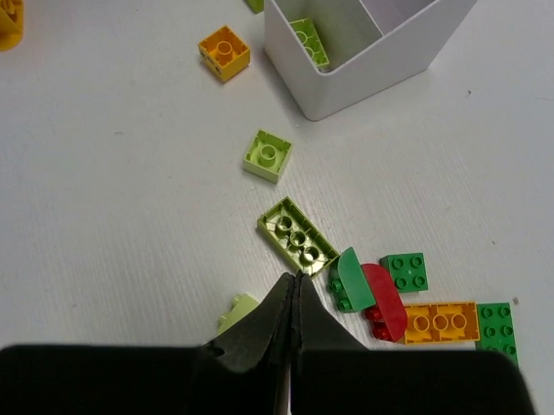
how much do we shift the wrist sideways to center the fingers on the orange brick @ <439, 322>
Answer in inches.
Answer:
Around 4.4in right.
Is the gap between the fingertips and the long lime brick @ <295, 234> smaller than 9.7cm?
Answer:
no
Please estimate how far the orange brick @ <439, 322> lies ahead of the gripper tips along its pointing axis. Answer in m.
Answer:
The orange brick @ <439, 322> is 0.065m ahead.
